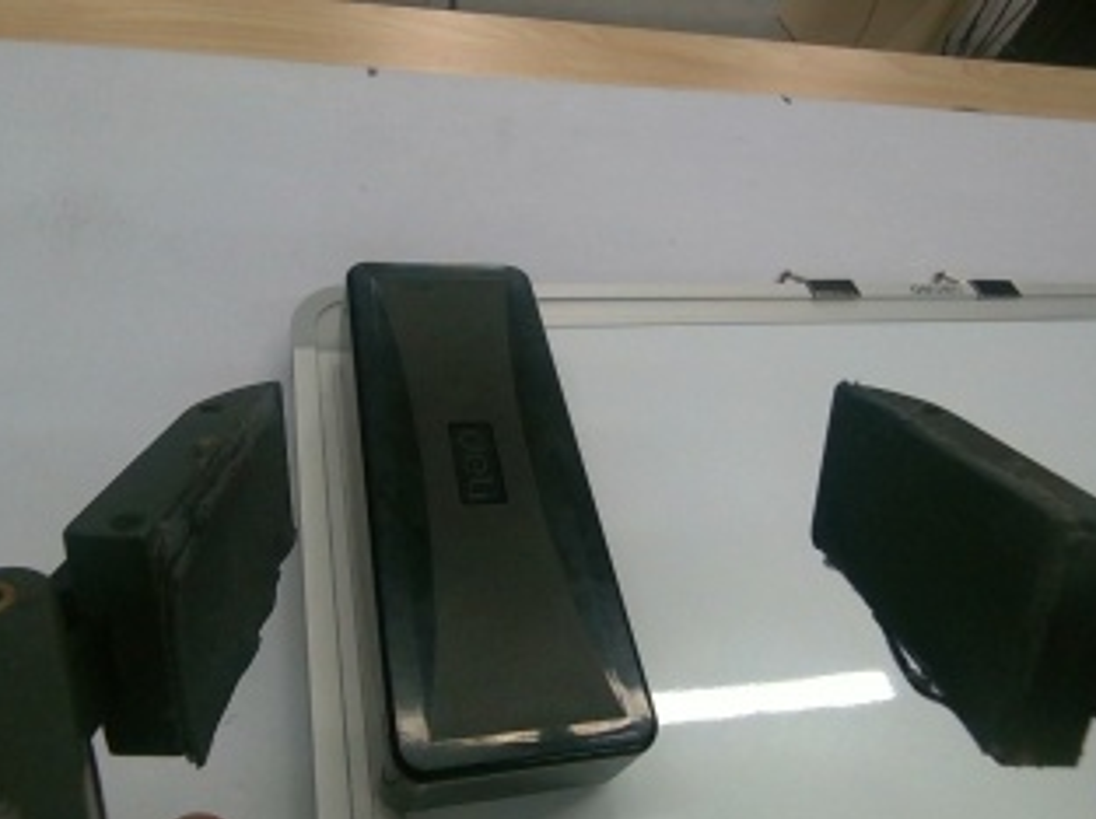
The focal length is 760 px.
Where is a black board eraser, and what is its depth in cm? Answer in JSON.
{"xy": [519, 715], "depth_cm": 13.4}
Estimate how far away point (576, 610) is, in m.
0.15
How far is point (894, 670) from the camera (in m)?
0.19
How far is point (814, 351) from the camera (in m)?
0.25
